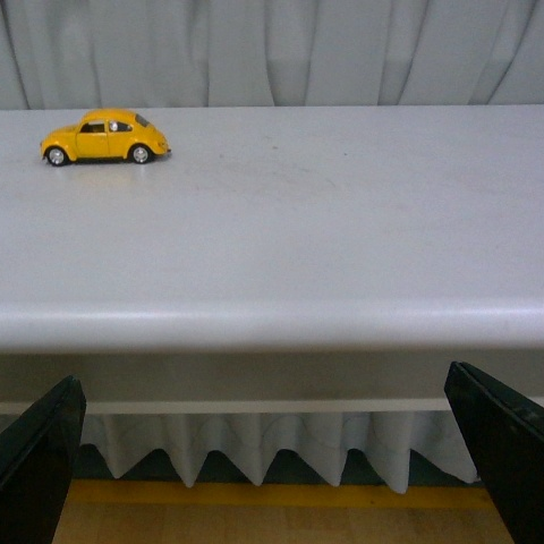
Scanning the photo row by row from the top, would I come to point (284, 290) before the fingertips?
Yes.
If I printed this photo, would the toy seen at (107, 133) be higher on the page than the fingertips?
Yes.
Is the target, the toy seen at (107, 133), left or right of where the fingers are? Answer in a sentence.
Compared with the jaws, the toy seen at (107, 133) is off to the left.
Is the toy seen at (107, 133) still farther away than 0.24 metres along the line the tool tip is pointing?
yes
